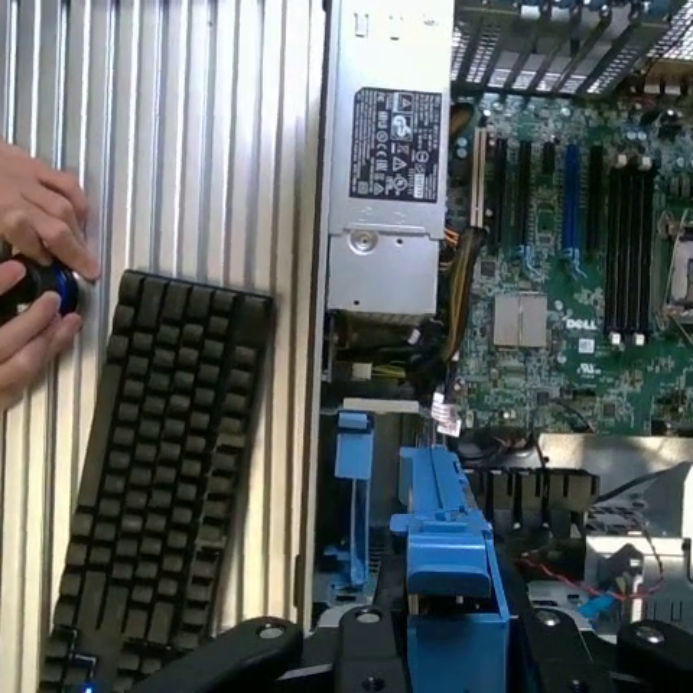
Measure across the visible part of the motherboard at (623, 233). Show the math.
True size ≈ 28.6 cm
Edge pixels: (619, 434), (626, 103)
Apparent size = √((626 - 619)² + (434 - 103)²) = 331 px
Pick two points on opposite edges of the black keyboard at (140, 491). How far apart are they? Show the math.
True size ≈ 12.1 cm
Edge pixels: (82, 479), (234, 510)
Apparent size = √((234 - 82)² + (510 - 479)²) = 155 px
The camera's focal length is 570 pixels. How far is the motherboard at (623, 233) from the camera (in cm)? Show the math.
Depth = focal length × true size / apparent size = 570 × 28.6 / 331 = 49.3 cm
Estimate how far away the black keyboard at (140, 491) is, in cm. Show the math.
Depth = focal length × true size / apparent size = 570 × 12.1 / 155 = 44.5 cm
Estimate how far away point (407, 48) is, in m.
0.33
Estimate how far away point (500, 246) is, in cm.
47.9
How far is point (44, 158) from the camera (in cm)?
47.8
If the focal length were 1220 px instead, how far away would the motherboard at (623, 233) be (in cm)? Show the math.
Depth = focal length × true size / apparent size = 1220 × 28.6 / 331 = 105.4 cm
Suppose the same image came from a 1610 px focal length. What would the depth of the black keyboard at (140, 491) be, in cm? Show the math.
Depth = focal length × true size / apparent size = 1610 × 12.1 / 155 = 125.7 cm
